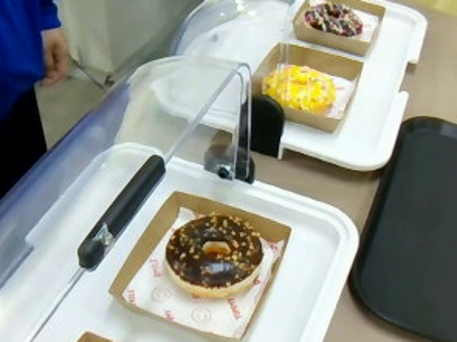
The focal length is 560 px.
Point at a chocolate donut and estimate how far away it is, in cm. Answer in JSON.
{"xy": [216, 249], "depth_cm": 53.6}
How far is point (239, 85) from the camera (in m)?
0.510
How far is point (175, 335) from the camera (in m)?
0.505
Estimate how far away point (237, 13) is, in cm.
66.4
